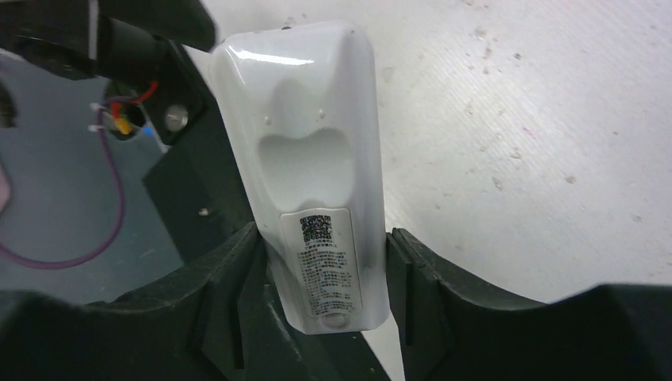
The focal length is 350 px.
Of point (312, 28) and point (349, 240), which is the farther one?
point (349, 240)

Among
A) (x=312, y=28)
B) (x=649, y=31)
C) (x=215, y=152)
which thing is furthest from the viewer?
(x=215, y=152)

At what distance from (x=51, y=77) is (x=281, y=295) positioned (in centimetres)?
53.7

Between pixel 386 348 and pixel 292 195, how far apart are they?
0.213m

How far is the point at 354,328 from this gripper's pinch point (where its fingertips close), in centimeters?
4.4

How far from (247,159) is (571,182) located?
0.730 ft

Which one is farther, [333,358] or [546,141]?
[333,358]

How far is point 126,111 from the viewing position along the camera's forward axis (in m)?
0.390

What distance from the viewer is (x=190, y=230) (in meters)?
0.361

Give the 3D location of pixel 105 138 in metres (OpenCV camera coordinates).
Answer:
(-0.284, -0.064, 0.424)

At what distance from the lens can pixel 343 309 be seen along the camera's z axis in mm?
143

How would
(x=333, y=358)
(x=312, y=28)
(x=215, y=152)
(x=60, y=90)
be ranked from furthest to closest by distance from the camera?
(x=60, y=90) > (x=215, y=152) > (x=333, y=358) > (x=312, y=28)

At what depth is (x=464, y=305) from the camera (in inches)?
2.57

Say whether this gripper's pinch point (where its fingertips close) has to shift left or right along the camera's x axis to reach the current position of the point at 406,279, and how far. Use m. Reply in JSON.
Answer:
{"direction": "right", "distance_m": 0.026}

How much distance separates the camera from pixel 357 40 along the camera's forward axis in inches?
3.84

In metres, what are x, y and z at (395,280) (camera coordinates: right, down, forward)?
(0.023, 0.034, 0.128)

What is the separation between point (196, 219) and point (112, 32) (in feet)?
0.635

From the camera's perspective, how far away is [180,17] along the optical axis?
0.535 ft

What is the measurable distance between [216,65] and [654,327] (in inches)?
4.05

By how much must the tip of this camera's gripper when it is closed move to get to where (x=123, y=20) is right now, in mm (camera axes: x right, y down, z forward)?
(-105, -105, 26)

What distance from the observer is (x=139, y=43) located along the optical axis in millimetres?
343

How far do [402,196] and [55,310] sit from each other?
0.252 metres

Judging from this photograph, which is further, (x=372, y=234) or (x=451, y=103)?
(x=451, y=103)

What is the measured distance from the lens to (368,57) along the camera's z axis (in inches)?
4.05

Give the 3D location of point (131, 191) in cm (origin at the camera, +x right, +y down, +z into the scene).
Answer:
(-23.8, 0.2, 40.2)

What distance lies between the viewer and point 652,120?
8.40 inches

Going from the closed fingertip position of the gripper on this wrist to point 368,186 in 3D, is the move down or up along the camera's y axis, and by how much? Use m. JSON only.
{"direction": "up", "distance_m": 0.019}
